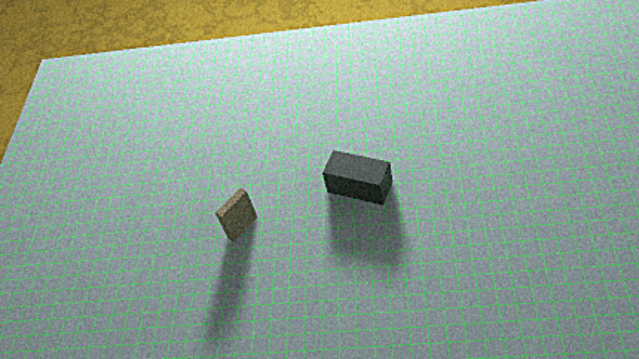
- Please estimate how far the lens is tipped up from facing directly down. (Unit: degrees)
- 38 degrees.
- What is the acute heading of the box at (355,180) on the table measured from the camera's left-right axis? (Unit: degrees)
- 22 degrees.
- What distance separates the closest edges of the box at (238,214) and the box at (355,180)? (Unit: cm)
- 12cm.
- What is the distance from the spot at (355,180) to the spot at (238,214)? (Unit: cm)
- 19cm.
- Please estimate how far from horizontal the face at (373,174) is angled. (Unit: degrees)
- 1 degree.
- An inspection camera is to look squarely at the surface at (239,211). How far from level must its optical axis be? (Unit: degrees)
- 1 degree.
